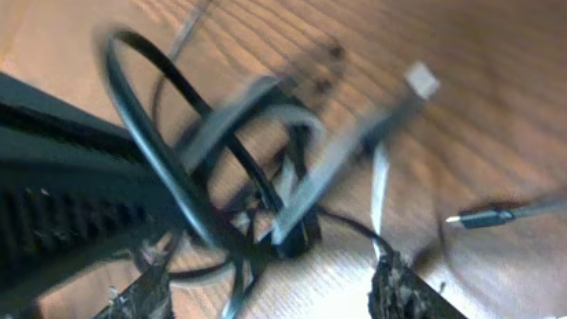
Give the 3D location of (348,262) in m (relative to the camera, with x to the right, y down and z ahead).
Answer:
(0.041, 0.066, 0.291)

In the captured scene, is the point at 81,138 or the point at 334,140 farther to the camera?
the point at 334,140

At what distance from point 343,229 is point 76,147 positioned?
211 mm

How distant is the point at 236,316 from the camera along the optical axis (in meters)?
0.339

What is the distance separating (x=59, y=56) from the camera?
2.055ft

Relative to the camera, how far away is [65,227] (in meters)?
0.122

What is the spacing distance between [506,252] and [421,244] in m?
0.044

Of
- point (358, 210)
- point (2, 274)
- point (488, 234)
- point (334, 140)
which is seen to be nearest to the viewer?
point (2, 274)

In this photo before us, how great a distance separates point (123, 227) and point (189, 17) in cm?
36.1

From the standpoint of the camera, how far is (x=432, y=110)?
0.907ft

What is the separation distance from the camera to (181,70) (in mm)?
437

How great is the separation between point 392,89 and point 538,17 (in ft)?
0.292

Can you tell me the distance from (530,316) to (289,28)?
25.5cm

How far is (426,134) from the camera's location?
0.276 m

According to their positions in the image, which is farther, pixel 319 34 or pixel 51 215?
pixel 319 34

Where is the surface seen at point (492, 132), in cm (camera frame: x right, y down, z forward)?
(11.6, -1.5, 25.3)

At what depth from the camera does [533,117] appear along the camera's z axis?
242 mm

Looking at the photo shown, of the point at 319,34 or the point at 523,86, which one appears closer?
the point at 523,86

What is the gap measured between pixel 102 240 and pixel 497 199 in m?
0.205

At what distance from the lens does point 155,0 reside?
1.618 ft

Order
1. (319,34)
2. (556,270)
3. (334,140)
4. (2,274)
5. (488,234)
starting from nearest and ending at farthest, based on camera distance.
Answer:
1. (2,274)
2. (556,270)
3. (488,234)
4. (334,140)
5. (319,34)

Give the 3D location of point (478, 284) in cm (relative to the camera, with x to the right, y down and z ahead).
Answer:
(10.3, 6.6, 24.4)

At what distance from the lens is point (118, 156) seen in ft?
0.402
